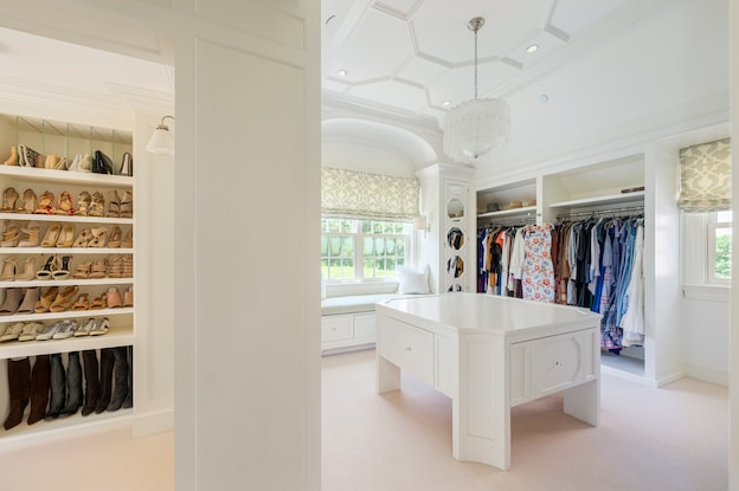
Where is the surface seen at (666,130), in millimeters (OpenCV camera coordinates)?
(2675, -1038, 2776)

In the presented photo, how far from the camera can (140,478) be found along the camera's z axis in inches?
66.3

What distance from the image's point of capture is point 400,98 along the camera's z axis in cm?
373

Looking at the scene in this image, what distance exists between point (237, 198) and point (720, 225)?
169 inches

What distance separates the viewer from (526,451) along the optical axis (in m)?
1.89

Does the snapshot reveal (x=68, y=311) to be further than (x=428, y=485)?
Yes

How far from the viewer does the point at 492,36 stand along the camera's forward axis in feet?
8.65

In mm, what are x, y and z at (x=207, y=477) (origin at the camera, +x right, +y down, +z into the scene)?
(-547, 784, 1036)

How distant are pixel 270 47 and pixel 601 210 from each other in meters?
4.13

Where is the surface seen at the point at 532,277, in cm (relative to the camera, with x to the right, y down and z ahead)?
(204, 40, 385)

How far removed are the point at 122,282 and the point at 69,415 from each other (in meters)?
1.04

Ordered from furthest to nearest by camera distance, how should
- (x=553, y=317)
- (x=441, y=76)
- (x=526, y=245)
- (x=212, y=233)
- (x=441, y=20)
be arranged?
1. (x=526, y=245)
2. (x=441, y=76)
3. (x=441, y=20)
4. (x=553, y=317)
5. (x=212, y=233)

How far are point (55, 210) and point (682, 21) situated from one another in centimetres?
483

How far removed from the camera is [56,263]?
2219mm

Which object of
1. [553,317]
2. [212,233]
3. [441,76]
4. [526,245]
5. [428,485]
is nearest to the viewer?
[212,233]

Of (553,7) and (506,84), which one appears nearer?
(553,7)

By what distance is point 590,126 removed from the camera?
3.27m

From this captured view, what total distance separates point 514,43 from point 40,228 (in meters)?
4.18

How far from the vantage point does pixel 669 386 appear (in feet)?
9.29

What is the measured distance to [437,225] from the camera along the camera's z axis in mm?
4577

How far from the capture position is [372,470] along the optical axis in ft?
5.65

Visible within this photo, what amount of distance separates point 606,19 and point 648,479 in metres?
3.23

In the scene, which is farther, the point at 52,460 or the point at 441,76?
the point at 441,76
